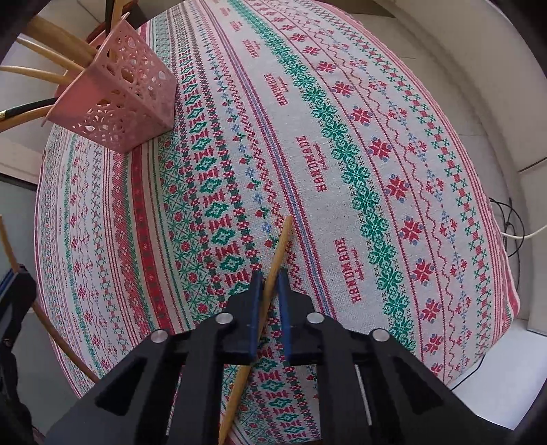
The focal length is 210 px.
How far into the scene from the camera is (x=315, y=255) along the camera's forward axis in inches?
4.78

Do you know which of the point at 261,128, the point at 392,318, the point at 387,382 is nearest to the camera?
the point at 387,382

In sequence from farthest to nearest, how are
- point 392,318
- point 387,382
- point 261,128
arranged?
point 261,128 > point 392,318 > point 387,382

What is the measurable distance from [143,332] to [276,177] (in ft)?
0.53

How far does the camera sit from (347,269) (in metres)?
0.12

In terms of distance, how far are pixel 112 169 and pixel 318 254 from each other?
20.6 cm

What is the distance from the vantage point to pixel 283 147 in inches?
5.22

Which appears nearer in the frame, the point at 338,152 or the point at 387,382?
the point at 387,382

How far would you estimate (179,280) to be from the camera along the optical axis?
13.5 centimetres

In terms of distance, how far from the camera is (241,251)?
12.9 cm

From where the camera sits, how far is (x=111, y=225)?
6.06 inches

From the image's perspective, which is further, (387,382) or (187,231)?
(187,231)

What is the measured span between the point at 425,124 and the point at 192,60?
0.23 m

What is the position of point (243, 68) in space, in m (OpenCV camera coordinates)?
(-0.023, -0.141, 0.148)

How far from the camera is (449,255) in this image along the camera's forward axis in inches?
4.09

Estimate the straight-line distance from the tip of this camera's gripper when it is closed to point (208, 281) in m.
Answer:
0.04

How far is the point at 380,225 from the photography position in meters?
0.12

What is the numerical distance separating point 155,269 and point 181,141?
10.1 cm

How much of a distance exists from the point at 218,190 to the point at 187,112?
0.280ft

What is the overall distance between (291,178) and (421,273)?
106mm

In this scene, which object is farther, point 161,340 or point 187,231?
point 187,231

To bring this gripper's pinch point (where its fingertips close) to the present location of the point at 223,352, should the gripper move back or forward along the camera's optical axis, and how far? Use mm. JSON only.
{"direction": "back", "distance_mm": 66}

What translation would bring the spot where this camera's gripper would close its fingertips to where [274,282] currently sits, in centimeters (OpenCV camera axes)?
(0.1, -0.4, -0.8)

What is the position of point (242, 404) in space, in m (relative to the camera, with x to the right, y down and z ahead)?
(-0.021, 0.134, 0.116)

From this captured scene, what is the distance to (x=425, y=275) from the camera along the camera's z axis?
0.351ft

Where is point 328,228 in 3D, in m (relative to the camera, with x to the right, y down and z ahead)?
(0.034, 0.001, 0.122)

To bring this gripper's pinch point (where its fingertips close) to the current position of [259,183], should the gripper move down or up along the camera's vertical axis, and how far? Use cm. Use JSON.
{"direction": "up", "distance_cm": 6.3}
